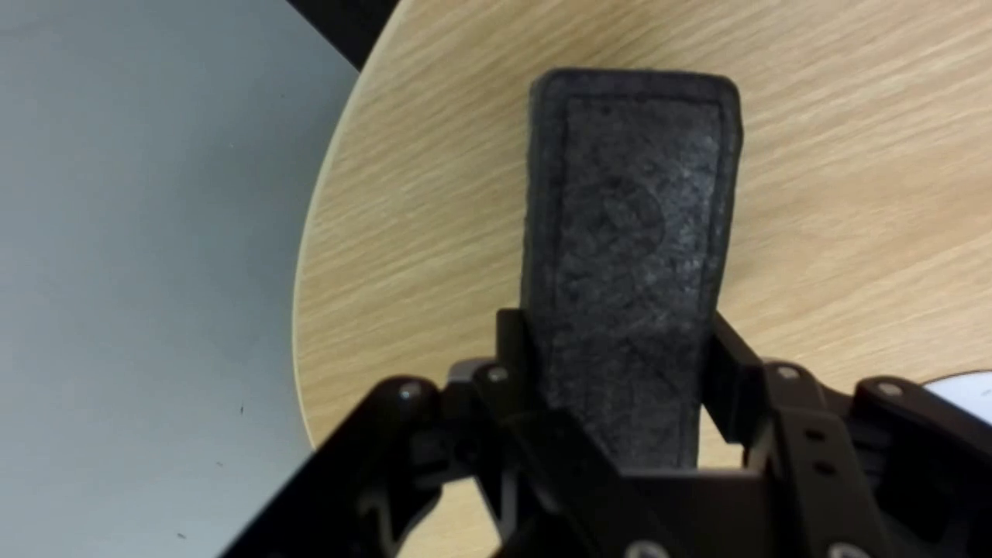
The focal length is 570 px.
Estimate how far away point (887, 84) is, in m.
0.172
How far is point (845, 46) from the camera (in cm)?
16.6
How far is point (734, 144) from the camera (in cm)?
13.6
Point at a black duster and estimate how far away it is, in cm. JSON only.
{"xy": [632, 232], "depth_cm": 14.0}
